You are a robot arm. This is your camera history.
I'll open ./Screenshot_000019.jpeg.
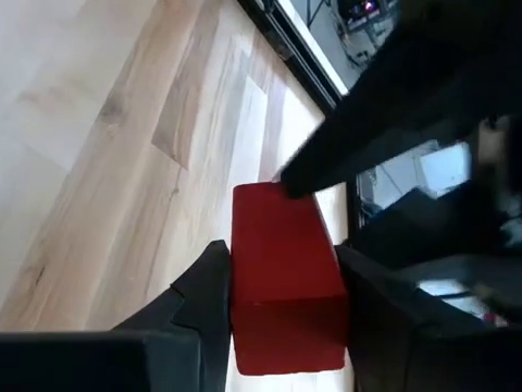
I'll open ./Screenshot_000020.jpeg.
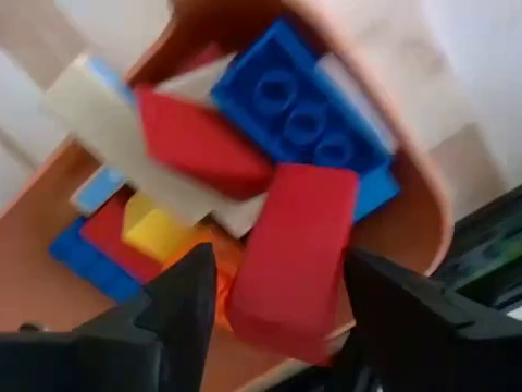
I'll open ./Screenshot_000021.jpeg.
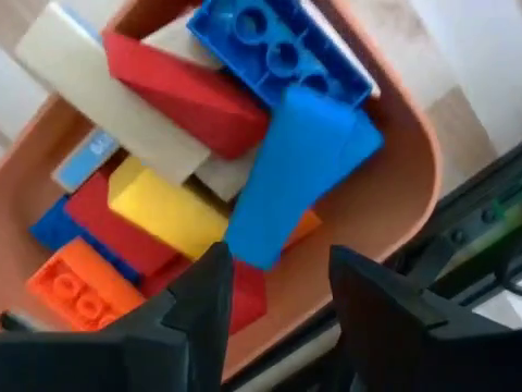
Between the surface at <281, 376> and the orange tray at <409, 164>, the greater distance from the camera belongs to the surface at <281, 376>.
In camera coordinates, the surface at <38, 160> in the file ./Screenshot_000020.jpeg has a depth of 20.3cm.
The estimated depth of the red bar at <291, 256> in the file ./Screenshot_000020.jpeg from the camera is 10.7cm.
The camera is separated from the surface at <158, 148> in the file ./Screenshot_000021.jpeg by 14.3cm.
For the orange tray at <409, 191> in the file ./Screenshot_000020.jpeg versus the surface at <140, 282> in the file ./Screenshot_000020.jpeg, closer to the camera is the orange tray at <409, 191> in the file ./Screenshot_000020.jpeg.
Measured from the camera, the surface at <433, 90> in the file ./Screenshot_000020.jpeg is 19.5cm away.
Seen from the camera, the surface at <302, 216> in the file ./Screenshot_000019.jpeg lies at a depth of 11.7cm.
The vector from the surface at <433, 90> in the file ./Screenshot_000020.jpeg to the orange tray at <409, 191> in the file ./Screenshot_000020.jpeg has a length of 7.5cm.
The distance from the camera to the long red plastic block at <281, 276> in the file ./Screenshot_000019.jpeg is 9.7cm.
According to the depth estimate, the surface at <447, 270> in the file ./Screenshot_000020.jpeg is 21.9cm from the camera.
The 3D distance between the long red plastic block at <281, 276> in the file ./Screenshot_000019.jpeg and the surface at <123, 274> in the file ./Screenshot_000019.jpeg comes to 15.9cm.
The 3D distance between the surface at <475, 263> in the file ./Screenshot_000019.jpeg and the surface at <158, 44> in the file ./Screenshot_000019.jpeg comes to 29.6cm.
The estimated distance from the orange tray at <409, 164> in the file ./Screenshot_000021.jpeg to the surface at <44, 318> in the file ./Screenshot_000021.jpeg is 19.8cm.
